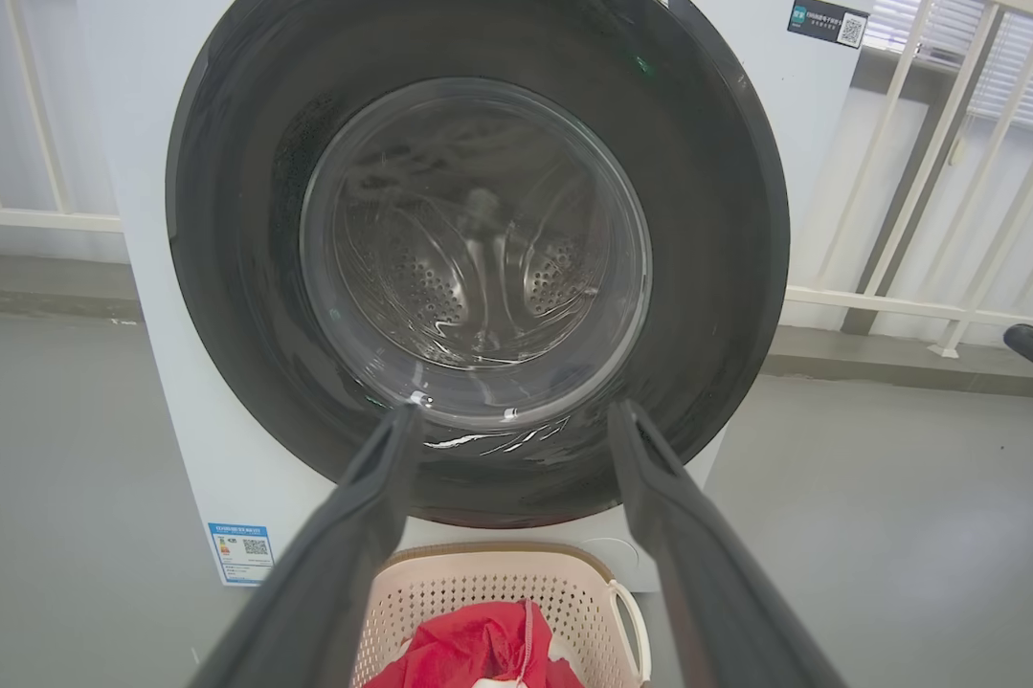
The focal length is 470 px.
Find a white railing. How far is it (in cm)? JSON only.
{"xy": [967, 311], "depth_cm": 153.9}
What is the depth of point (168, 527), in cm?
69.0
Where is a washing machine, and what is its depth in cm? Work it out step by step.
Pixel: (460, 193)
Edge pixels: (140, 294), (782, 294)
Span in pixels = 782 − 140 = 642 px
True span ≈ 54.9 cm
Distance = focal length × true span ÷ span in pixels = 470 × 54.9 ÷ 642 = 40.2 cm
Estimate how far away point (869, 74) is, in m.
1.262
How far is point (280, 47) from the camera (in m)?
0.306
